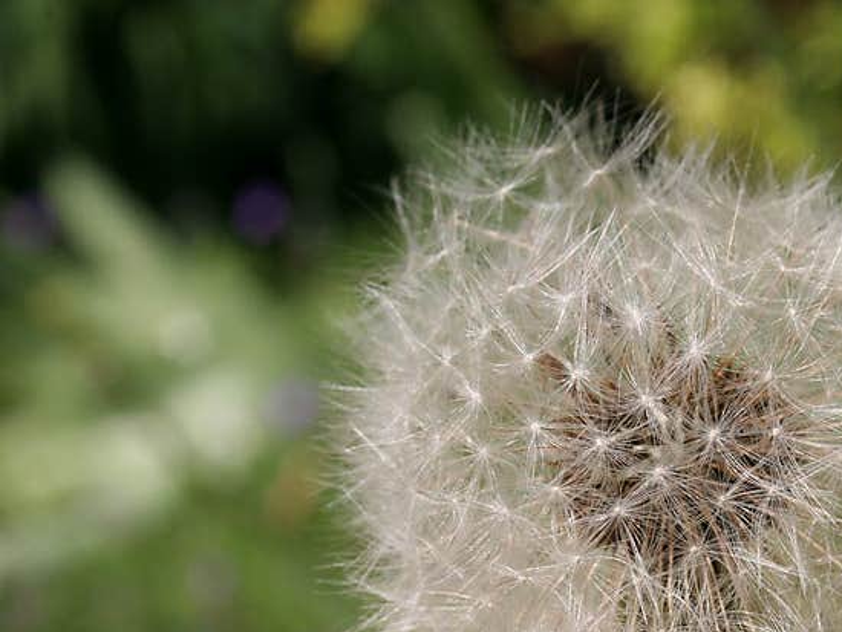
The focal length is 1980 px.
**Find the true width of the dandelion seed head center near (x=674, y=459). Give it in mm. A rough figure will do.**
roughly 16 millimeters

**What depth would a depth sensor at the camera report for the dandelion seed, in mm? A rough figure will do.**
The dandelion seed sits about 157 millimeters away.

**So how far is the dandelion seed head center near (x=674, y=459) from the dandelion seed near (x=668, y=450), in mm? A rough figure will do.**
1 millimeter

